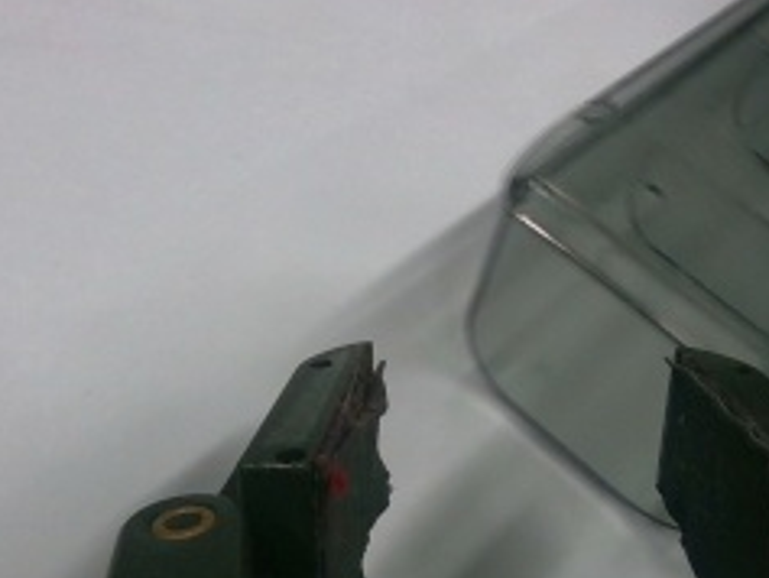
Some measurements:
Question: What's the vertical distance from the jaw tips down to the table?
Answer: 2.5 cm.

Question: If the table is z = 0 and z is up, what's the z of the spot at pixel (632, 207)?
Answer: 0.0 cm.

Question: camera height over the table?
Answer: 12.1 cm.

